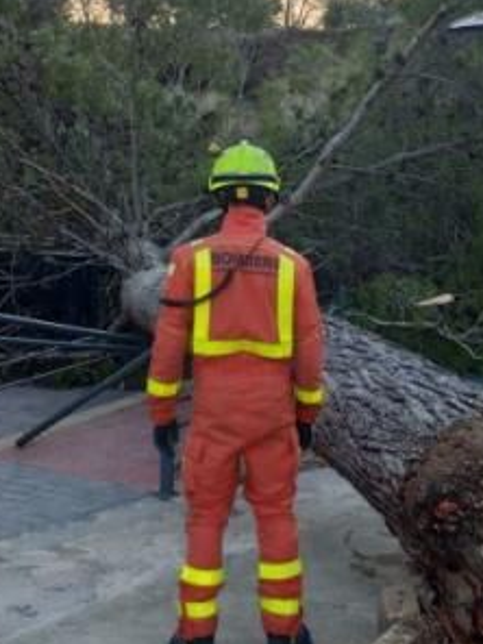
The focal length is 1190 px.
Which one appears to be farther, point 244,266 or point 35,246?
point 35,246

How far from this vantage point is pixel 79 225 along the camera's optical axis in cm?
809

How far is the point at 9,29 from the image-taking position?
24.7ft

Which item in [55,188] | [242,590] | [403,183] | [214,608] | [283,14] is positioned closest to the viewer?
[214,608]

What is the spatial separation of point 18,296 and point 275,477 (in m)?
5.86

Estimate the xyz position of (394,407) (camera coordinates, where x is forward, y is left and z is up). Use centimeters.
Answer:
(439, -56, -31)

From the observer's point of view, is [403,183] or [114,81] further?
[403,183]

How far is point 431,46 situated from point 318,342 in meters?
6.35

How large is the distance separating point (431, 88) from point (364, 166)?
125 cm

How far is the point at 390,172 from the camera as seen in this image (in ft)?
28.5

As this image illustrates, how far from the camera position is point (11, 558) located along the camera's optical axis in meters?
5.14

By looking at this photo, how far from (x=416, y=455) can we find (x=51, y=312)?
582 centimetres

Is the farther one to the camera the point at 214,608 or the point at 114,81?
the point at 114,81

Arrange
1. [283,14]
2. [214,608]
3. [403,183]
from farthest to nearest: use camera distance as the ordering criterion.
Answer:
[283,14] > [403,183] > [214,608]

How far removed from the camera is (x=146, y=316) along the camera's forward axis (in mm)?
6955

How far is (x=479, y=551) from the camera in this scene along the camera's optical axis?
3.44 metres

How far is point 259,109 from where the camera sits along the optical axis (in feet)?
27.8

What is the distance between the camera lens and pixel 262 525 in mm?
4015

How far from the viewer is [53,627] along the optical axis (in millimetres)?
4358

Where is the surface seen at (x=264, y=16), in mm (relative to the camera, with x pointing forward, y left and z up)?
(20093, -388, 5200)

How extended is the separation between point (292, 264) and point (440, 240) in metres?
6.07

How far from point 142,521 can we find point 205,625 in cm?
185

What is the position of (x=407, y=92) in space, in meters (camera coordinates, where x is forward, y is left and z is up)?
(9.02, -1.27, 1.75)
